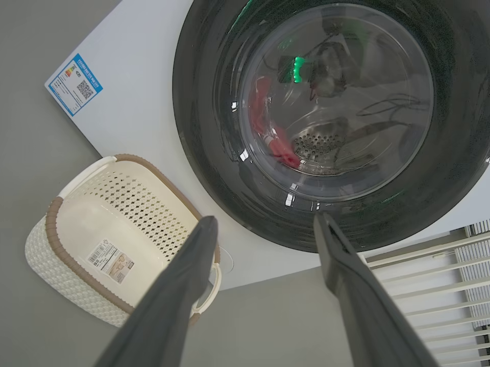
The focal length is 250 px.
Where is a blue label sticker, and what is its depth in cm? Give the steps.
Pixel: (75, 85)
Edges: (61, 70), (89, 101)
Size in pixels = √((89 - 61)² + (101 - 70)²) = 42 px
Actual size ≈ 6.4 cm
Depth = focal length × actual size / size in pixels = 250 × 6.4 / 42 = 38.1 cm
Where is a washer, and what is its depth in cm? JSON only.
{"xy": [365, 110], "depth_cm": 39.5}
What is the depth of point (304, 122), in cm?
43.6
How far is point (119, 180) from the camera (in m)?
0.435
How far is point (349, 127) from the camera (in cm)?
41.8
